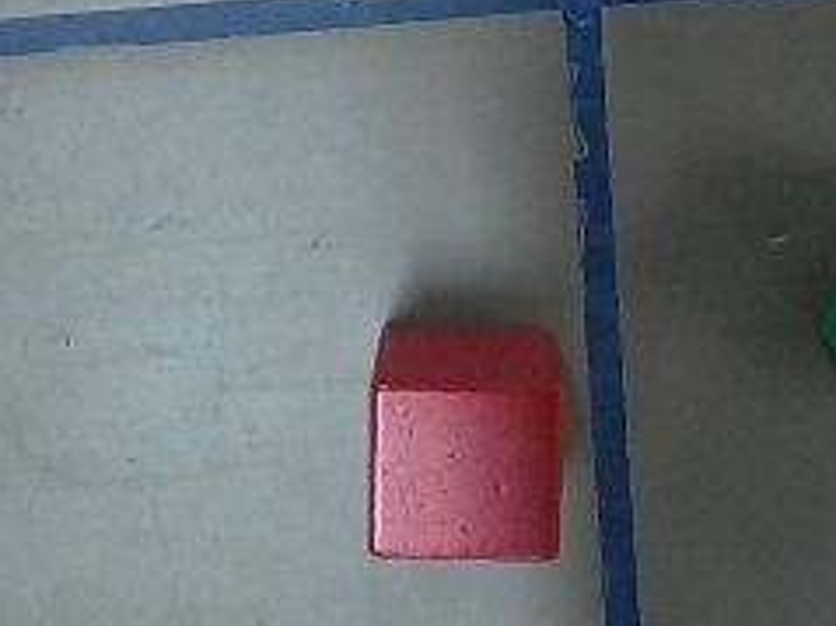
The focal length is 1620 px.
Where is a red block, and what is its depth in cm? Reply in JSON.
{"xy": [466, 400], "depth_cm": 40.7}
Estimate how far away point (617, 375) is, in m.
0.46
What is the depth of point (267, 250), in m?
0.45
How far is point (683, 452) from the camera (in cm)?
46.7
